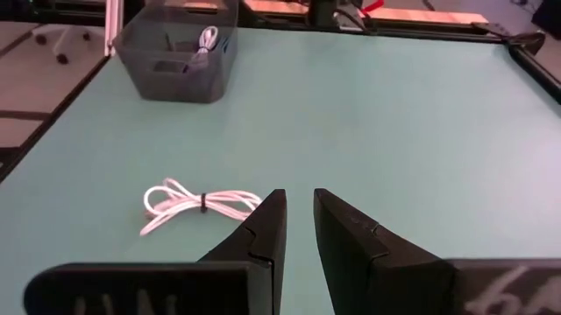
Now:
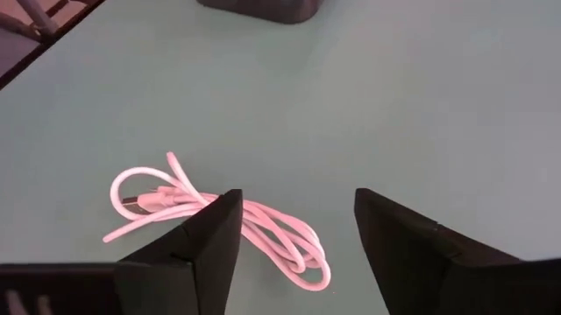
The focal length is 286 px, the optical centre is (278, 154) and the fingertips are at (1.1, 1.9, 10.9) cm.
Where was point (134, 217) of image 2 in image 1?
[159, 213]
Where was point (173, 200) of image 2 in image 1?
[178, 201]
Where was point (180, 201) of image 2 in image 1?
[182, 201]
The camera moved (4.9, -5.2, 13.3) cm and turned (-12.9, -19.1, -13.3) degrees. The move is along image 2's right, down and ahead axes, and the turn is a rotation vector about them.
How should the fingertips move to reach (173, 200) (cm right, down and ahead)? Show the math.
In image 1: (178, 201)
Lens distortion: small
Without the rotation = (178, 201) rotated by (12.9, 19.1, 13.3) degrees = (277, 123)
Parallax in x = 277 - 173 = 104 px
Pixels from centre = 277 - 278 = -1 px
Depth = (focal length · move right - pixels from centre · move ahead) / parallax = (286 · 4.9 - (-1) · 13.3) / 104 = (1401.4 - (-13.3)) / 104 = 1414.7 / 104 = 13.6 cm
Right of the camera = (x - centre x) · depth / focal length = (173 - 278) · 13.6 / 286 = -5.0 cm
Down from the camera = (y - centre y) · depth / focal length = (200 - 154) · 13.6 / 286 = 2.2 cm
Offset = (right, down, depth) - fingertips = (-5.0, 2.2, 13.6) - (1.1, 1.9, 10.9) = (-6.1, 0.3, 2.7) cm
If I closed now, would that point be between the fingertips? no
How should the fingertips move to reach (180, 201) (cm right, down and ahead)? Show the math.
In image 1: (182, 201)
Lens distortion: small
Without the rotation = (182, 201) rotated by (12.9, 19.1, 13.3) degrees = (280, 124)
Parallax in x = 280 - 180 = 100 px
Pixels from centre = 280 - 278 = 2 px
Depth = (focal length · move right - pixels from centre · move ahead) / parallax = (286 · 4.9 - 2 · 13.3) / 100 = (1401.4 - 26.6) / 100 = 1374.8 / 100 = 13.7 cm
Right of the camera = (x - centre x) · depth / focal length = (180 - 278) · 13.7 / 286 = -4.7 cm
Down from the camera = (y - centre y) · depth / focal length = (201 - 154) · 13.7 / 286 = 2.3 cm
Offset = (right, down, depth) - fingertips = (-4.7, 2.3, 13.7) - (1.1, 1.9, 10.9) = (-5.8, 0.4, 2.8) cm
If I closed now, would that point be between the fingertips? no
